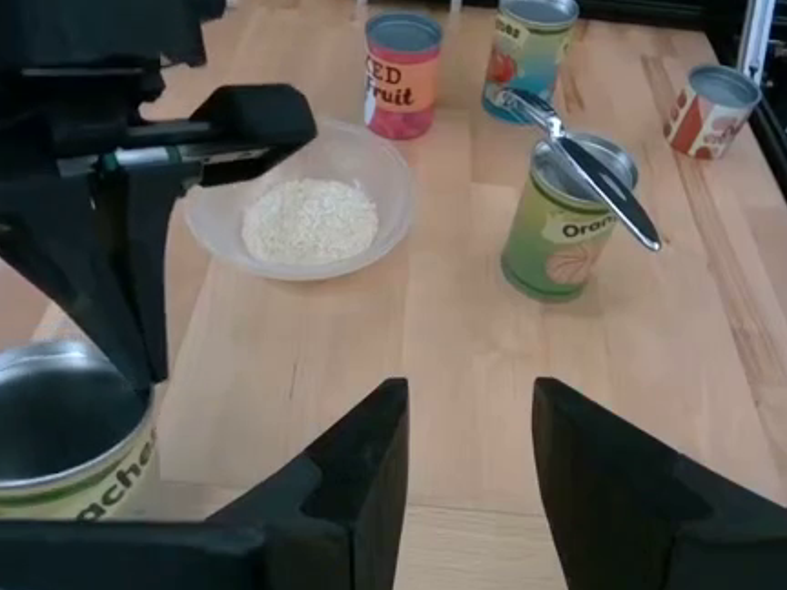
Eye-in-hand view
Is the green can at column 563, row 219 offset to the right relative to the end effector? (Y/N)

Y.

With the gripper not moving, is it right or left that the bowl at column 348, row 155 must go in the image to align with it?

Right.

